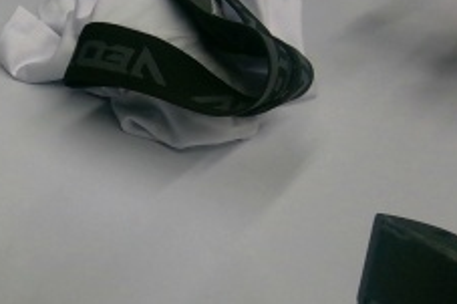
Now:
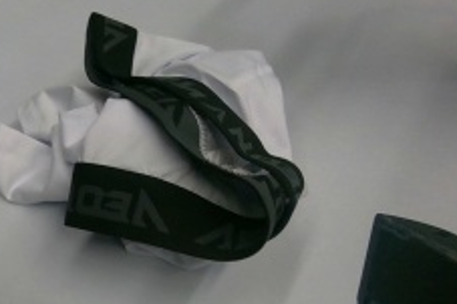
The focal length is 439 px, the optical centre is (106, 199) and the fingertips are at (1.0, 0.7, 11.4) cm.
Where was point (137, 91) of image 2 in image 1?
out of view
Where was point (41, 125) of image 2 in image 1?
[58, 16]
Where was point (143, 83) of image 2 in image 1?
out of view
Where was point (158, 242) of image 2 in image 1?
[153, 92]
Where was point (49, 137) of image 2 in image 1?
[63, 26]
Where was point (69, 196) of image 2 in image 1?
[72, 56]
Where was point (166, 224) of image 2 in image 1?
[164, 78]
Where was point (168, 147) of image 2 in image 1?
[177, 17]
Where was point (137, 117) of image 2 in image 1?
out of view
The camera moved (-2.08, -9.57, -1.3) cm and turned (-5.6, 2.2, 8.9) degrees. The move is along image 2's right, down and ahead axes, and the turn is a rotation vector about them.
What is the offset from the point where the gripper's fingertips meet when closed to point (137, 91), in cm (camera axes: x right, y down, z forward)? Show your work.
In image 1: out of view, so can't triangulate
Depth ≈ 24.9 cm
Right of the camera = (x - centre x) · depth / focal length = (137 - 106) · 24.9 / 439 = 1.8 cm
Down from the camera = (y - centre y) · depth / focal length = (91 - 199) · 24.9 / 439 = -6.1 cm
Offset = (right, down, depth) - fingertips = (1.8, -6.1, 24.9) - (1.0, 0.7, 11.4) = (0.8, -6.8, 13.5) cm
Is that point where the fingertips would close? no
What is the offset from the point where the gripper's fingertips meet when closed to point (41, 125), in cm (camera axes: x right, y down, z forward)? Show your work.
In image 1: (58, 16)
Lens distortion: small
Without the rotation = (58, 16) rotated by (5.6, -2.2, -8.9) degrees = (6, -26)
Shift in y = -26 - 125 = -151 px
Pixels from centre = -26 - 199 = -225 px
Depth = (focal length · move down - pixels from centre · move ahead) / shift = (439 · (-9.57) - (-225) · (-1.3)) / (-151) = (-4201.23 - 292.5) / (-151) = -4493.73 / (-151) = 29.8 cm
Right of the camera = (x - centre x) · depth / focal length = (41 - 106) · 29.8 / 439 = -4.4 cm
Down from the camera = (y - centre y) · depth / focal length = (125 - 199) · 29.8 / 439 = -5.0 cm
Offset = (right, down, depth) - fingertips = (-4.4, -5.0, 29.8) - (1.0, 0.7, 11.4) = (-5.4, -5.7, 18.4) cm
Is that point where the fingertips would close? no
